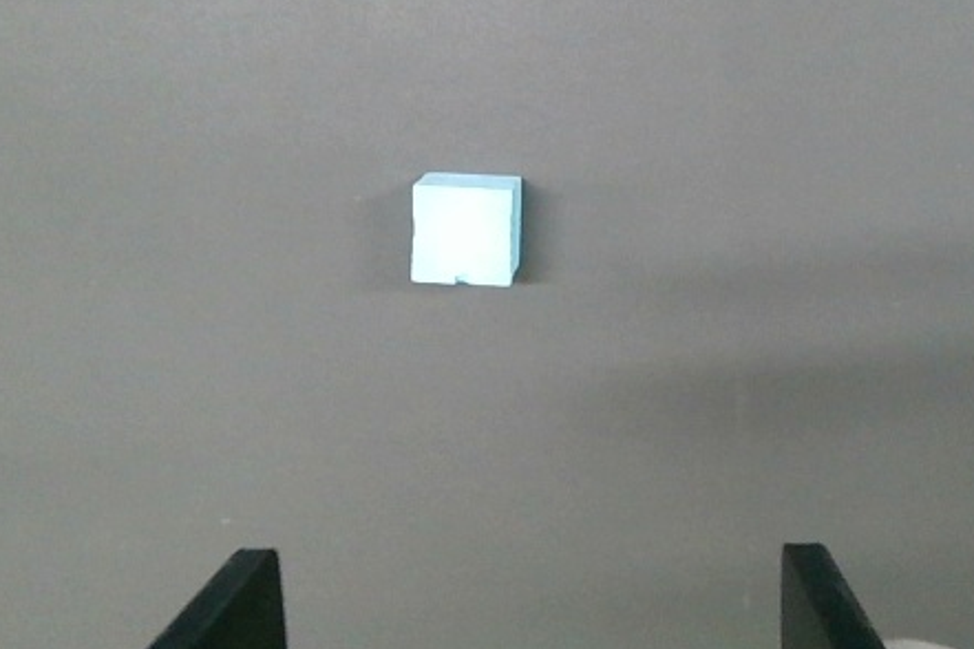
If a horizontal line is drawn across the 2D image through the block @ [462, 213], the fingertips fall below it.
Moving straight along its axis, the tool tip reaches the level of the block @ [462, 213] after 14.1 in.
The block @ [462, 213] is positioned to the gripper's left.
